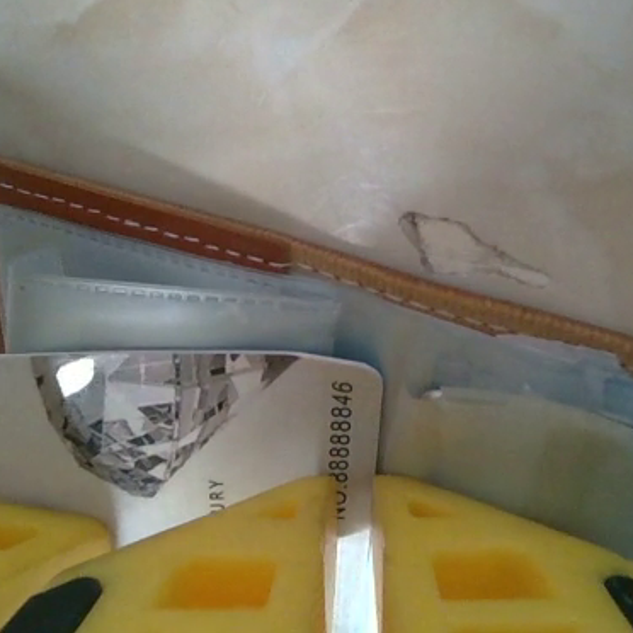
Based on this wrist cam shot, is the card holder near (114, 215) left of where the TCP is now? Answer: yes
Quick one: fingertip distance to the credit cards near (182, 407), in centimetres? Reply in plain English. Answer: Straight-line range from the fingertips to the credit cards near (182, 407): 3 centimetres.
What is the up/down distance the TCP must travel in the tool frame to align with the card holder near (114, 215), in centimetres? Reply in plain English. Answer: The up/down offset of the card holder near (114, 215) from the tool axis, in the tool frame, is 4 centimetres up.
